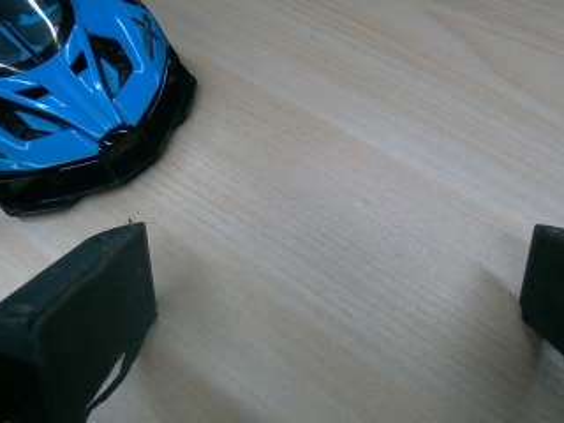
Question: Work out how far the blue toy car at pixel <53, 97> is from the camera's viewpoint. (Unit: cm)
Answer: The range from the camera to the blue toy car at pixel <53, 97> is 11.0 centimeters.

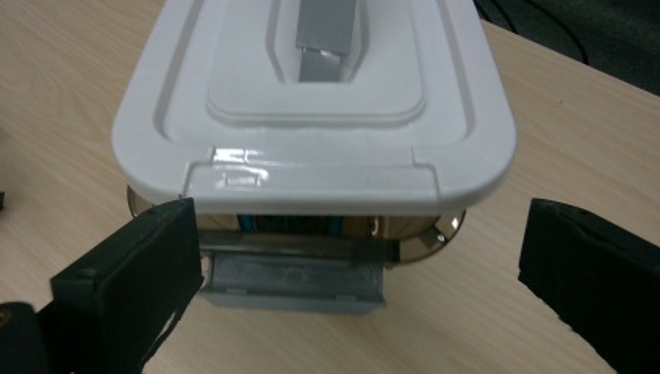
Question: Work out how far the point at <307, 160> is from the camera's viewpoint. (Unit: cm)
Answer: The range from the camera to the point at <307, 160> is 16.0 centimeters.

